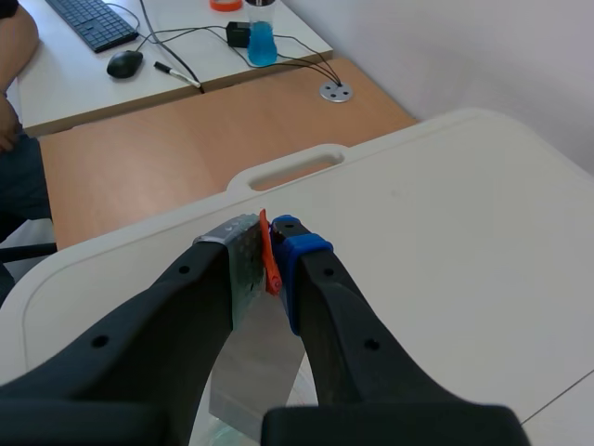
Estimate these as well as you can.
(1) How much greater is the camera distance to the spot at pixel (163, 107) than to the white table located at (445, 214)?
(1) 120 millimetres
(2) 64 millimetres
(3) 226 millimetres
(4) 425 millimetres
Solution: 4
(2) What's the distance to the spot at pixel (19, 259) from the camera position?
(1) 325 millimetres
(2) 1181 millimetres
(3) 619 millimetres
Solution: 2
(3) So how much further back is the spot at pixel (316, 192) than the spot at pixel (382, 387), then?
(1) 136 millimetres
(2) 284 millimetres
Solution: 2
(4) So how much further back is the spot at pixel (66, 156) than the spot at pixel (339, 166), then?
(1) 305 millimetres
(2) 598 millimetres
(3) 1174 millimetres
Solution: 1
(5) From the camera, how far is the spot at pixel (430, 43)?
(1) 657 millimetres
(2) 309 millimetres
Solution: 1
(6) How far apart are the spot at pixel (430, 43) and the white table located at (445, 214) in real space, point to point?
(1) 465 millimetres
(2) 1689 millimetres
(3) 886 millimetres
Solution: 1
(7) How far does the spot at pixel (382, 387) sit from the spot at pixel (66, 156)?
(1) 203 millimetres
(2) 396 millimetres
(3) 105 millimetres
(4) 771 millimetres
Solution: 4
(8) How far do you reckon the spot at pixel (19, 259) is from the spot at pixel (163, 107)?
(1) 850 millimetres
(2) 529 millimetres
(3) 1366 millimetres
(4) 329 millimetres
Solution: 1
